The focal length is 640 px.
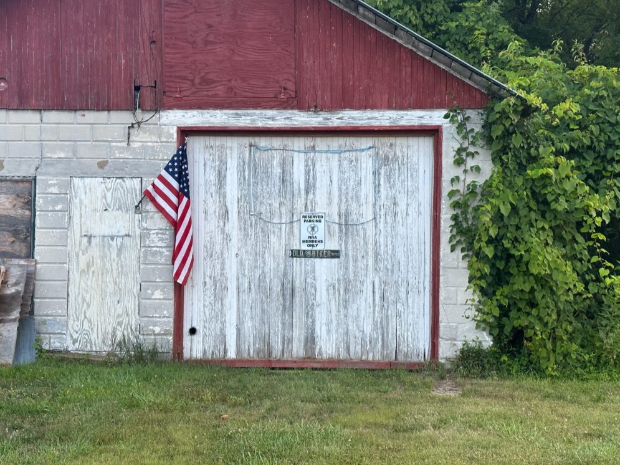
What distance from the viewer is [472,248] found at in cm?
739

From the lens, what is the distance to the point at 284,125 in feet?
25.3

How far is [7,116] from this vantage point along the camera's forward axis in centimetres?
779

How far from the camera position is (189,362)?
7652mm

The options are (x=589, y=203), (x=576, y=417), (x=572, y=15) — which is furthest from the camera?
(x=572, y=15)

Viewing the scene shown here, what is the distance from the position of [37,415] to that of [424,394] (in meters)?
3.65

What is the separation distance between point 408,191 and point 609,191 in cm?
230

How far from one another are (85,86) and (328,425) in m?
5.04

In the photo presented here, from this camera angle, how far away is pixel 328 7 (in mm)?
7633

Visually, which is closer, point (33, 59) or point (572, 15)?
point (33, 59)

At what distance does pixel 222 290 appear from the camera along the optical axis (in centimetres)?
782

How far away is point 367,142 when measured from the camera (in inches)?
308

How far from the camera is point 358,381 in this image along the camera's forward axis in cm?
696

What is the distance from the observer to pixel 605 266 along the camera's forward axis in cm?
777

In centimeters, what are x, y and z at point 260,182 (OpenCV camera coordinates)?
(-61, -61, 787)

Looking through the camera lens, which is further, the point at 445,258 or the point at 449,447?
the point at 445,258

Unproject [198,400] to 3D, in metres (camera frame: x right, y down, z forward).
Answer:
(-1.06, 1.59, 6.08)

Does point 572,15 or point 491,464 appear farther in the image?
point 572,15

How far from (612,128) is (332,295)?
3.85 metres

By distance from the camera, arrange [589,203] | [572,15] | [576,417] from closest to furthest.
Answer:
[576,417], [589,203], [572,15]

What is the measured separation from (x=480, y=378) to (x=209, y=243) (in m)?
3.53

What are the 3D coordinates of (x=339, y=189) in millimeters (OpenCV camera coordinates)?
(357, -529, 7838)

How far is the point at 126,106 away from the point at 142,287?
2.19 metres
